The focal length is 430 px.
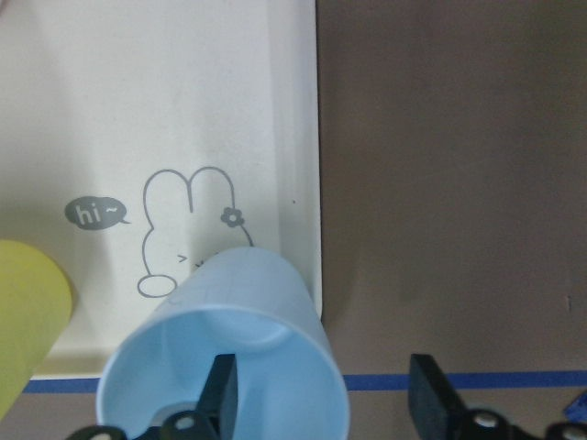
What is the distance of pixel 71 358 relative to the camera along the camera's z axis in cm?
21.8

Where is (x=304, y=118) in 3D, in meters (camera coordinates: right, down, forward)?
(0.004, -0.045, 0.186)

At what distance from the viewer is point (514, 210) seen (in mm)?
201

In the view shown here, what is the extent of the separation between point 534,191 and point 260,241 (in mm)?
130

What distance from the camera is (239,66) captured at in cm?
18.0

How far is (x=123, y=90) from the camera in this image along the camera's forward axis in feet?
0.599

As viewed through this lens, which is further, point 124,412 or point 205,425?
point 124,412

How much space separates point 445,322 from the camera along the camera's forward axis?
217 millimetres

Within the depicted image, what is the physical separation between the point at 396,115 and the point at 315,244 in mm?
69

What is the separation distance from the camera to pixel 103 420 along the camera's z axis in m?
0.128

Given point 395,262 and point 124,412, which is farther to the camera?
point 395,262

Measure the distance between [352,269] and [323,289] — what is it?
0.017m

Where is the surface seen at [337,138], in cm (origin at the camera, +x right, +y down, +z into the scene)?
(1.9, -3.7, 19.1)

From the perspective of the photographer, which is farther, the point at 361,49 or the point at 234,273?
the point at 361,49

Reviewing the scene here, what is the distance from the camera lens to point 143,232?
0.200 metres

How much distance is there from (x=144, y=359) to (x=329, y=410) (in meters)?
0.068

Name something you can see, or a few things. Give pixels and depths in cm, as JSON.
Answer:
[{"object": "light-blue cup", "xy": [275, 368], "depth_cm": 19.5}]

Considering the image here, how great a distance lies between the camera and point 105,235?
200mm
